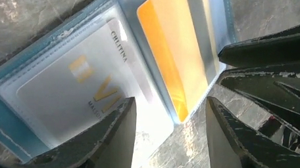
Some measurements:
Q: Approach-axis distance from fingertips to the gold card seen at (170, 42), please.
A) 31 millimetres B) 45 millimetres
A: A
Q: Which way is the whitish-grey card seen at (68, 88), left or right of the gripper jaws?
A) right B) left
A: B
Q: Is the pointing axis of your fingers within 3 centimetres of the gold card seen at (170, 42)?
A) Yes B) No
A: A
